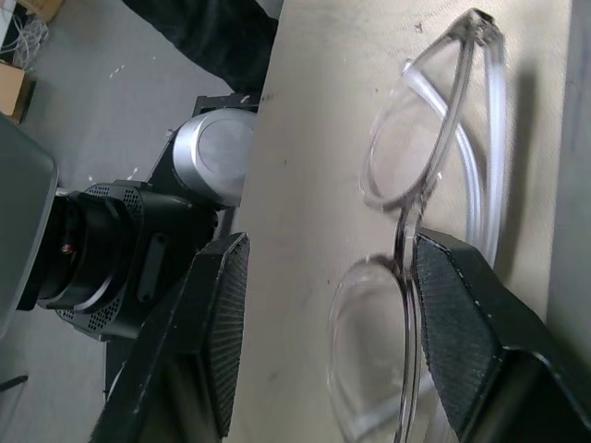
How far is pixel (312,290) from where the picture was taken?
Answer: 13.6 centimeters
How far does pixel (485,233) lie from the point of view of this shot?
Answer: 9.0 centimeters
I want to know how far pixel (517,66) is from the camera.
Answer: 9.4 centimeters
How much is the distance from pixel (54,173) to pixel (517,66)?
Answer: 22.7 centimeters
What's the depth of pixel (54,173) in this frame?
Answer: 20.8 centimeters
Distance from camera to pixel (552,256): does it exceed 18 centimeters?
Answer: no
